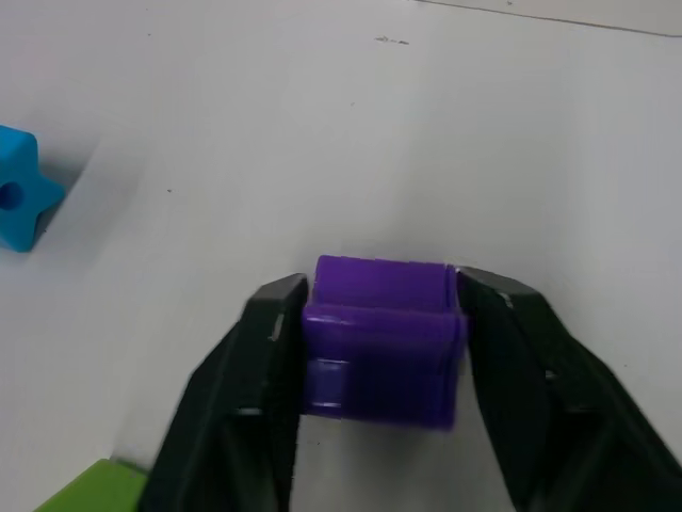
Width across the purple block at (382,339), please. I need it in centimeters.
about 2.9 centimeters

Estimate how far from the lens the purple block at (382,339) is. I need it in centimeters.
about 7.6 centimeters

